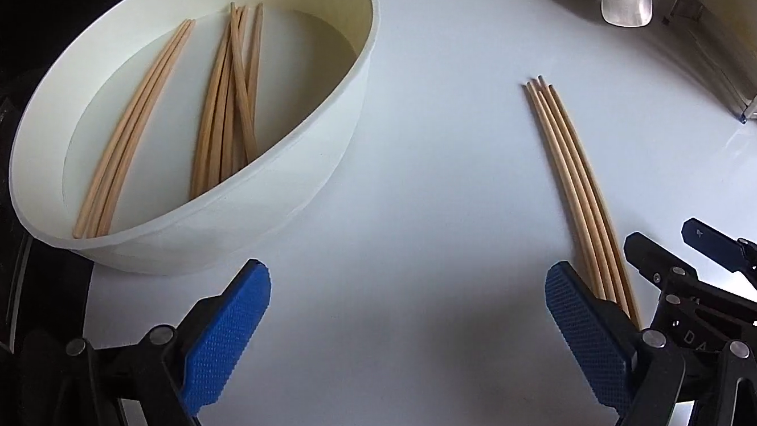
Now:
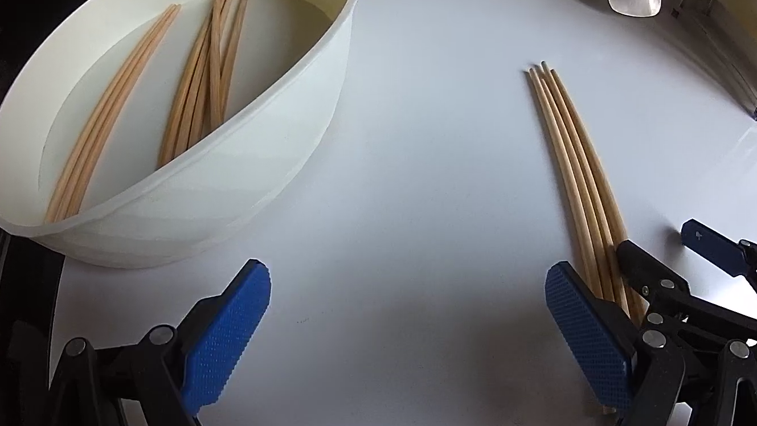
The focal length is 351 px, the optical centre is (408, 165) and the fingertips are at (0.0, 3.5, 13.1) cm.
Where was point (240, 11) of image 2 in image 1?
[257, 27]
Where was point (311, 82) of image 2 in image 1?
[343, 106]
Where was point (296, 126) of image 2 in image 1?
[327, 145]
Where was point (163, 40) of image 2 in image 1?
[182, 54]
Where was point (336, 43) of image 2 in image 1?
[364, 69]
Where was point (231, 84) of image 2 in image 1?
[257, 98]
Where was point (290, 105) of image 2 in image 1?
[327, 125]
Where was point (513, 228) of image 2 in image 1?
[518, 231]
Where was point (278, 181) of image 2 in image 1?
[308, 194]
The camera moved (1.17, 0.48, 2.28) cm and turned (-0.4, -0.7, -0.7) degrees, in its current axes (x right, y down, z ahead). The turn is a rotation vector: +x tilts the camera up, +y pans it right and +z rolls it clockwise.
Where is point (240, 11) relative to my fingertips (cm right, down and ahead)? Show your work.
Same point in image 1: (257, 27)
Lens distortion: too large to triangulate
Depth ≈ 24.1 cm
Right of the camera ≈ -13.6 cm
Down from the camera ≈ -12.4 cm
Offset = (right, down, depth) − fingertips = (-13.6, -12.4, 24.1) − (0.0, 3.5, 13.1) = (-13.6, -15.9, 11.0) cm
If I closed now, would that point be between the fingertips? no
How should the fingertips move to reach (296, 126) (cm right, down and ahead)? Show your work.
Same point in image 1: (327, 145)
Lens distortion: too large to triangulate
Depth ≈ 14.2 cm
Right of the camera ≈ -4.7 cm
Down from the camera ≈ -1.6 cm
Offset = (right, down, depth) − fingertips = (-4.7, -1.6, 14.2) − (0.0, 3.5, 13.1) = (-4.7, -5.1, 1.1) cm
If I closed now, would that point be between the fingertips? no
